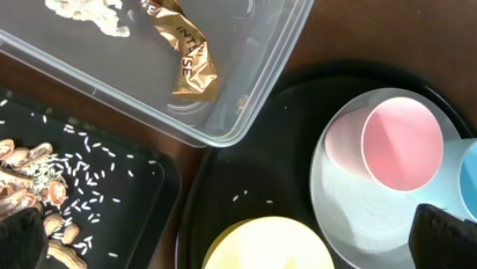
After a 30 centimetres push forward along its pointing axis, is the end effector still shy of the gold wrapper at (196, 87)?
no
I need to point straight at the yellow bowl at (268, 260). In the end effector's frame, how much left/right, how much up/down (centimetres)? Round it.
4 right / 22 down
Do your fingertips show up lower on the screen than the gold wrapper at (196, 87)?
yes
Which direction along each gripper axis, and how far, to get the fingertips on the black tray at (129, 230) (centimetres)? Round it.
9 left / 18 down / 17 forward
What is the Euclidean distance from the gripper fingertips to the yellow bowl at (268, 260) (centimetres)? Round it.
28
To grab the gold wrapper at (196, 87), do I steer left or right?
left
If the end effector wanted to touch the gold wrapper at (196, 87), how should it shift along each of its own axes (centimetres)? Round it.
3 left / 7 down / 23 forward
